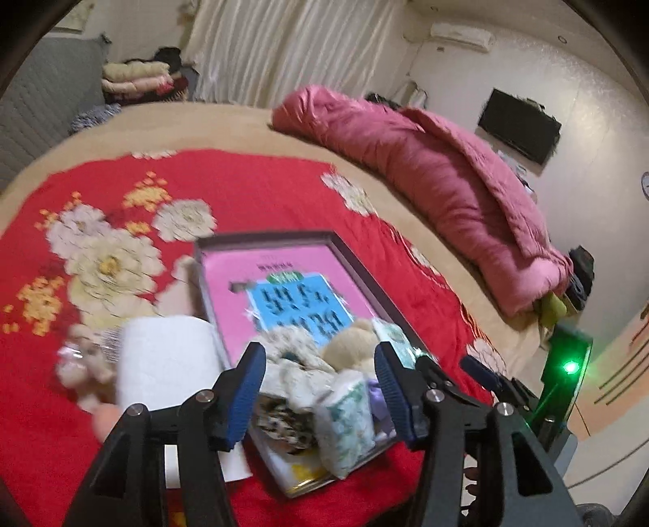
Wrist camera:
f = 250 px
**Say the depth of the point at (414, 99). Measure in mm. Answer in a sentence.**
Seen from the camera, the point at (414, 99) lies at a depth of 2415mm.

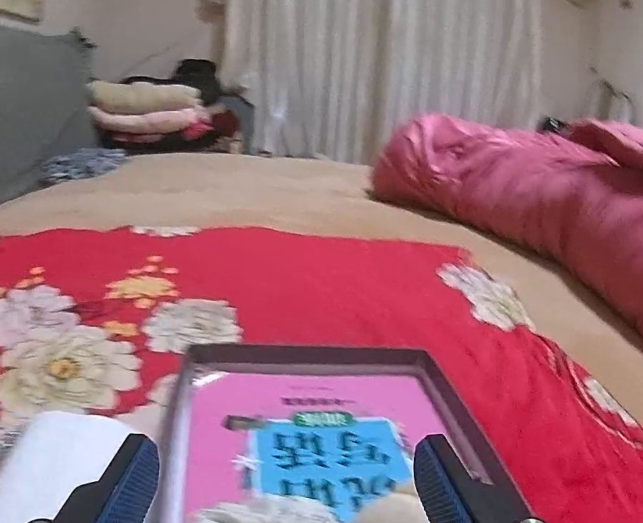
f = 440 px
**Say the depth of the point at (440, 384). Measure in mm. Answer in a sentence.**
Seen from the camera, the point at (440, 384) lies at a depth of 374mm.

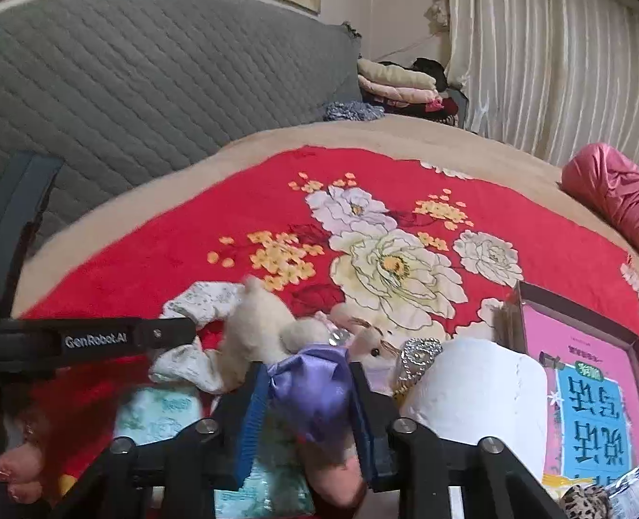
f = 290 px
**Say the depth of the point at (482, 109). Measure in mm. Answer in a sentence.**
Seen from the camera, the point at (482, 109) lies at a depth of 2092mm.

